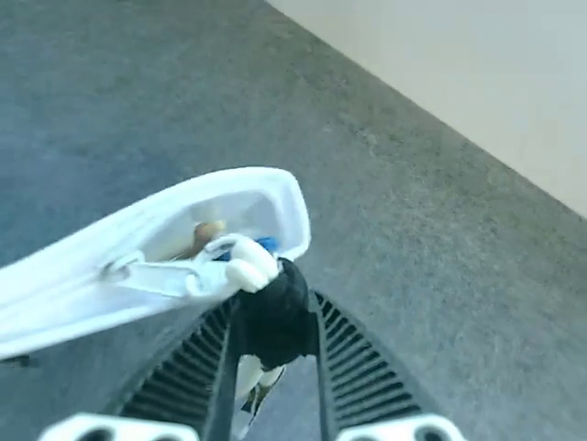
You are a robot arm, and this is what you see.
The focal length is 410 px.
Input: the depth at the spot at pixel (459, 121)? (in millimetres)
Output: about 485 mm
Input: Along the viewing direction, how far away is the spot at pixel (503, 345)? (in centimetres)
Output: about 37 cm
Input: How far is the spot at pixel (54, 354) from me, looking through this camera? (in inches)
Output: about 11 in
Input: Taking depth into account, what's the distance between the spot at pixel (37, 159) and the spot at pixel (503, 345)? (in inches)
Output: about 17 in
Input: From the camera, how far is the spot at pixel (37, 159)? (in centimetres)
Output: about 33 cm
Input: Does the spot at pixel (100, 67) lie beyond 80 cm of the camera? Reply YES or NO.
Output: NO
